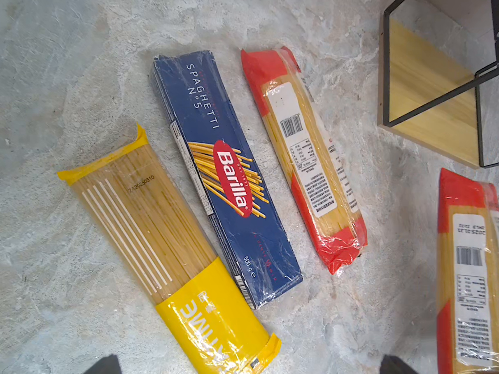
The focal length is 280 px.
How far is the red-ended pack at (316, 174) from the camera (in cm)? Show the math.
Actual span ~ 28.7 cm
Edge pixels: (265, 50), (352, 261)
Apparent span = sqrt((352 - 265)**2 + (261 - 50)**2) = 228 px
Distance from the camera = focal length * actual span / apparent span = 280 * 28.7 / 228 = 35.2 cm
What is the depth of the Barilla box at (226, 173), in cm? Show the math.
Actual span ~ 7.6 cm
Edge pixels: (195, 186), (255, 162)
Apparent span = sqrt((255 - 195)**2 + (186 - 162)**2) = 65 px
Distance from the camera = focal length * actual span / apparent span = 280 * 7.6 / 65 = 32.7 cm
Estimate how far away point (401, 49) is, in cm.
52.3
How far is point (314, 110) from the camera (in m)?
0.378
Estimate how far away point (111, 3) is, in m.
0.297
